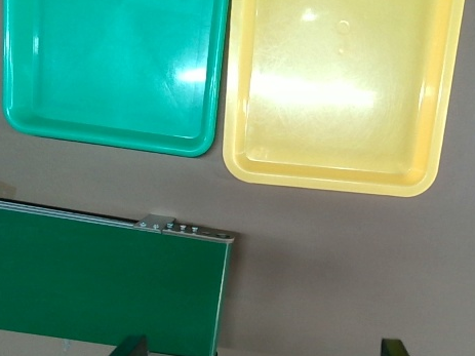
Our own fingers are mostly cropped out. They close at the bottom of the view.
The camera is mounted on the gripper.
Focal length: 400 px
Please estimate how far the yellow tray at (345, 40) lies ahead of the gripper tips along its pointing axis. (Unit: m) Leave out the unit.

0.346

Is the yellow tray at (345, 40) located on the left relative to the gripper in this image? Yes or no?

no

